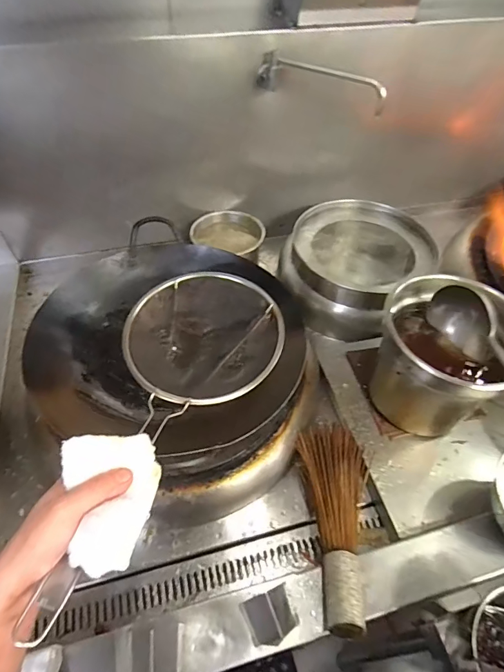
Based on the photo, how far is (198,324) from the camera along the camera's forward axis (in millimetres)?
669

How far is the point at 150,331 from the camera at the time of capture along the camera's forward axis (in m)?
0.641

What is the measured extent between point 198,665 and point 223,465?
248mm

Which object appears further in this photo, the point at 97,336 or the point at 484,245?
the point at 484,245

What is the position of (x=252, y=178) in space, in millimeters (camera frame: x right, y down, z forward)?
(2, -386, 997)

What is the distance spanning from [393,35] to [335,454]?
0.822 metres

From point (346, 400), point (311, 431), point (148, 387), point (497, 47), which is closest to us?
point (148, 387)

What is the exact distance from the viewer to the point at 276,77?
0.829m

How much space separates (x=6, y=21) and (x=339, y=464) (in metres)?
1.169

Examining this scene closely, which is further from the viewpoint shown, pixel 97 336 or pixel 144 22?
pixel 144 22

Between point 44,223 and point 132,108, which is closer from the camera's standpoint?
point 132,108

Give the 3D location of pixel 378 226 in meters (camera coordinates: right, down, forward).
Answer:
(0.292, -0.254, 0.939)

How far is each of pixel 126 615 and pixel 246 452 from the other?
0.956ft

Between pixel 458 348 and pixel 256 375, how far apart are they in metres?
0.352

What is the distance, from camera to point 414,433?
74.4cm

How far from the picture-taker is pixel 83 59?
2.230 ft

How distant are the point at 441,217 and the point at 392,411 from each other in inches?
27.96

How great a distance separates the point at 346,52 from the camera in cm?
82.4

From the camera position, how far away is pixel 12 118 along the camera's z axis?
2.408 feet

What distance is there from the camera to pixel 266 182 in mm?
1008

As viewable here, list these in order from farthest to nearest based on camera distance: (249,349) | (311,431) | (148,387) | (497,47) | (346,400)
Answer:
(497,47) → (346,400) → (311,431) → (249,349) → (148,387)

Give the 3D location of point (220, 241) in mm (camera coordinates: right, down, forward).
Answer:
(-78, -232, 997)

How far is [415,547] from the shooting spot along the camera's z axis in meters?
0.612
